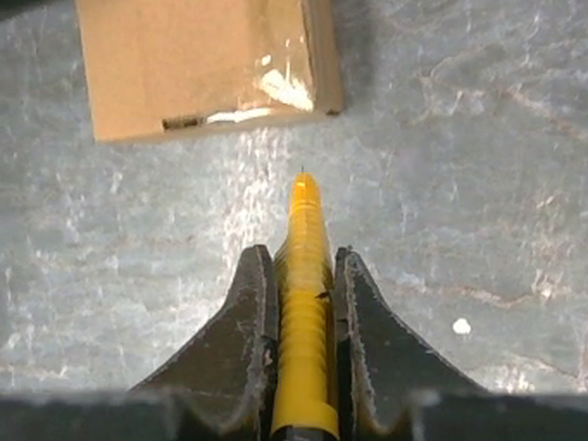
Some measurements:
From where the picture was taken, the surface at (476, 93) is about 28.1 centimetres away.
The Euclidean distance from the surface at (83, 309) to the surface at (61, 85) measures 11.0 centimetres.
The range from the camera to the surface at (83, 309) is 34.0 centimetres.
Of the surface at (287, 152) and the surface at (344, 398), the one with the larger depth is the surface at (287, 152).
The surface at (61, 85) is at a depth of 32.6 centimetres.
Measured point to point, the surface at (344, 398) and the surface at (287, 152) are 21.5 centimetres apart.
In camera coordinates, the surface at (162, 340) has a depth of 33.2 centimetres.
